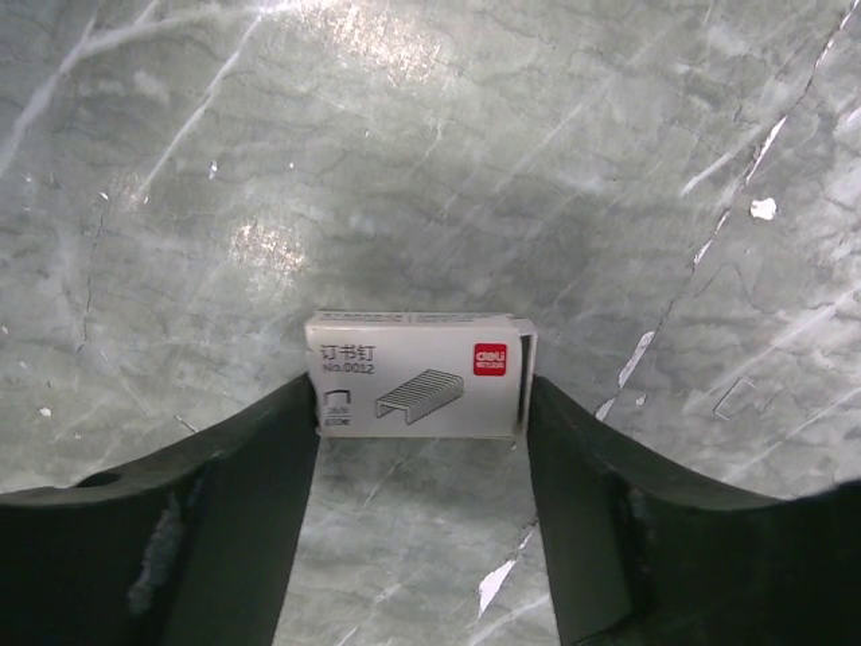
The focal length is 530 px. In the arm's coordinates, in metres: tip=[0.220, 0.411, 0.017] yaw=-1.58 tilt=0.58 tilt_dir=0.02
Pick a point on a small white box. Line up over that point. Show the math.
Small white box: pixel (393, 373)
Spot straight below the gripper: (421, 385)
Error right in the image: about -0.006 m
Error up in the image: about 0.010 m
Image right, in the arm's axes = (cos(yaw), sin(yaw)) = (cos(-1.58), sin(-1.58)) = (-0.009, -1.000)
Image up, in the arm's axes = (-sin(yaw), cos(yaw)) = (1.000, -0.009)
Move = error right * image right + error up * image up = -0.006 * (-0.009, -1.000) + 0.010 * (1.000, -0.009) = (0.010, 0.006) m
Goal = tip + move = (0.220, 0.411) + (0.010, 0.006) = (0.230, 0.417) m
Distance to move = sqrt(0.010^2 + 0.006^2) = 0.012 m
Lined up to begin with (within 0.02 m)? 0.012 < 0.02, so yes
